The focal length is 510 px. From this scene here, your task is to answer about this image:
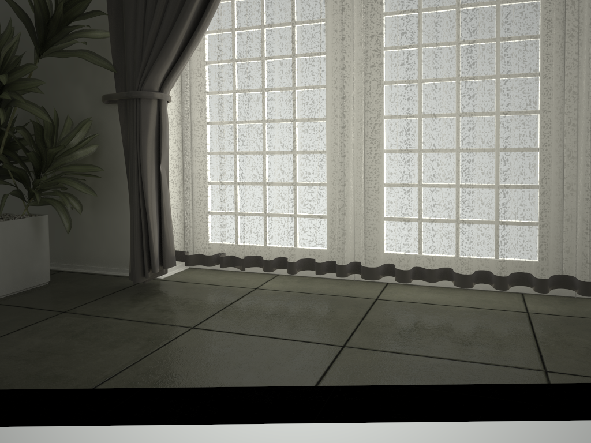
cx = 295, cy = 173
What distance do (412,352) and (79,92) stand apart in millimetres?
2232

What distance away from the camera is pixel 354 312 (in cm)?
208

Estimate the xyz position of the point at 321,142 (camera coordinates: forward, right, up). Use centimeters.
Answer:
(229, 12, 14)

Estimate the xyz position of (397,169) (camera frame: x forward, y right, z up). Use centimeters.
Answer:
(218, 44, 2)

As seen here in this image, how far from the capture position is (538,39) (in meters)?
2.03

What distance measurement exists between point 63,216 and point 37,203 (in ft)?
0.54

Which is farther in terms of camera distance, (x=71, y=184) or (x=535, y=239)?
(x=71, y=184)

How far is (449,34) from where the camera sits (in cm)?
215

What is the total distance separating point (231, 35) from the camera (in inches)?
97.5

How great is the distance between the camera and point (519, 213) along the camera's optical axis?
2.09 meters

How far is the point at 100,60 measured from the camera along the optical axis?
2494mm

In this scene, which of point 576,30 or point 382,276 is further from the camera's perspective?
point 382,276

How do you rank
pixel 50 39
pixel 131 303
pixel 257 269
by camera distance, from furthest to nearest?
1. pixel 257 269
2. pixel 50 39
3. pixel 131 303

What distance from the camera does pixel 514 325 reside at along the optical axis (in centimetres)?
191

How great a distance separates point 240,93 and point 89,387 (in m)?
1.46

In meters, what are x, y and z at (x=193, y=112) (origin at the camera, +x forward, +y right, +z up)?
(2.52, -0.50, 0.30)

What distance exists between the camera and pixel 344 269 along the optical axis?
7.44ft

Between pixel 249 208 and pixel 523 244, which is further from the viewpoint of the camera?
pixel 249 208

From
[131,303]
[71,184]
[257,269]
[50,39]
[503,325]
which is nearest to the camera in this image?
[503,325]

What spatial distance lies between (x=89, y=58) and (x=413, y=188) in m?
1.65

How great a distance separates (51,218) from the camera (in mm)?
2950

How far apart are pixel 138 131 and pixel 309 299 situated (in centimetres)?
108

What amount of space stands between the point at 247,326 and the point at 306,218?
2.13 feet
